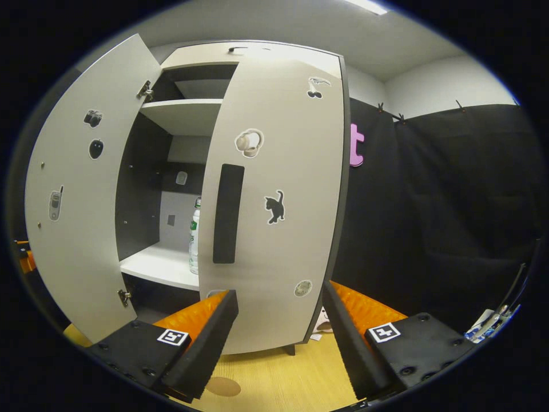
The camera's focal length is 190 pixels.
The picture puts the shelf near 158,266 at a depth of 376 millimeters.
From where the picture was taken, pixel 218,83 is about 458 millimeters away.
Of the two, pixel 197,337 and pixel 404,178, the one nearest the camera is pixel 197,337.
distance from pixel 338,189 to the shelf near 158,266 is roughly 479 millimeters
